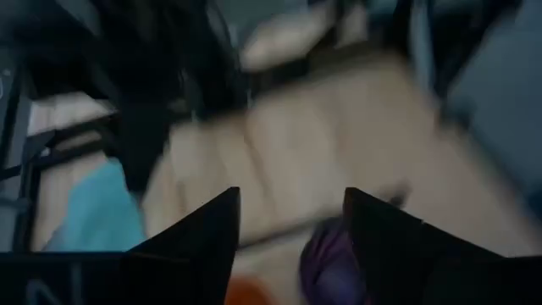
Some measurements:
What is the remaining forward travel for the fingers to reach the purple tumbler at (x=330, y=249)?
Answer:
2.6 in
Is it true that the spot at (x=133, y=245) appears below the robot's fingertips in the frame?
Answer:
yes
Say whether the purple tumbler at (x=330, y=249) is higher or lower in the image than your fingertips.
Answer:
lower
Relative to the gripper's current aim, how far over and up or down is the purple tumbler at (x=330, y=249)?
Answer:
right: 1.2 in, down: 3.0 in
